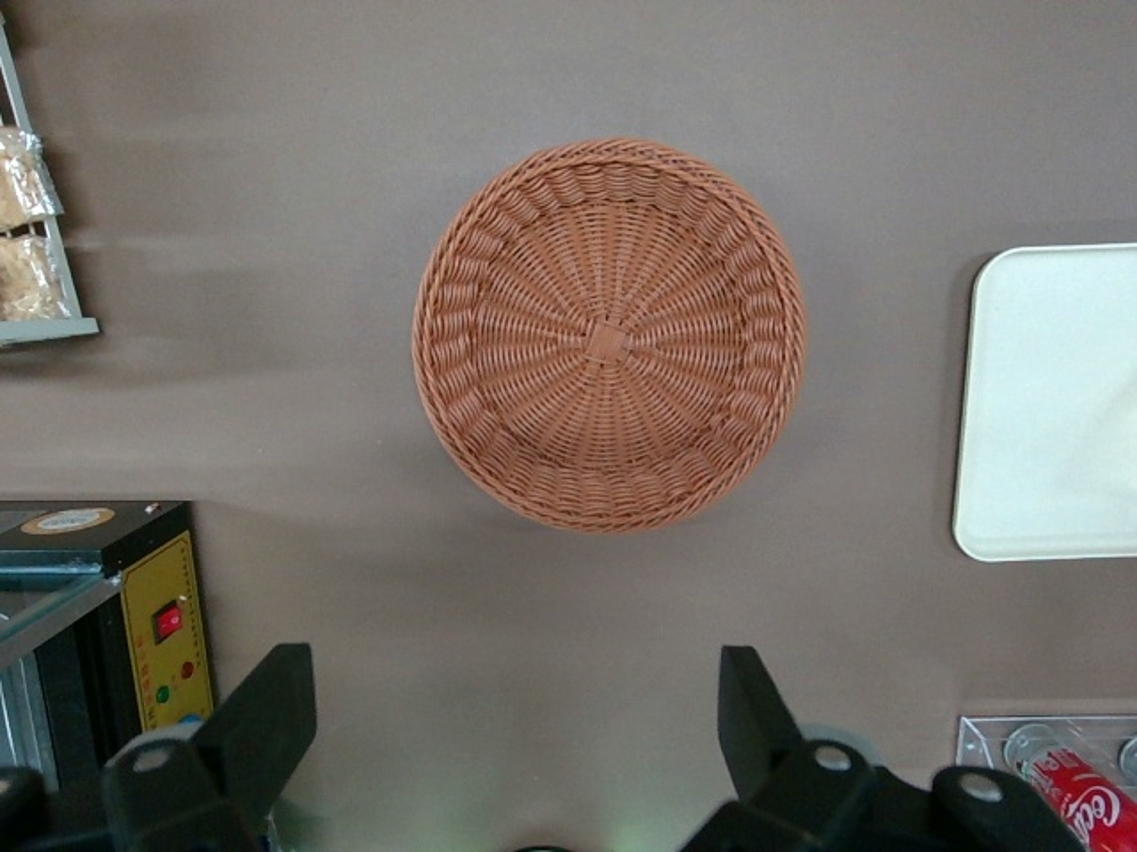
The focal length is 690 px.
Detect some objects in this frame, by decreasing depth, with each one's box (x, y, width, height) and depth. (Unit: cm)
- white rectangular tray: [954, 243, 183, 318], 58.5 cm
- round wicker basket: [414, 138, 391, 394], 55.4 cm
- red soda bottle: [1004, 724, 133, 128], 54.7 cm
- packaged bread: [0, 234, 71, 87], 52.3 cm
- black and yellow machine: [0, 501, 215, 287], 49.1 cm

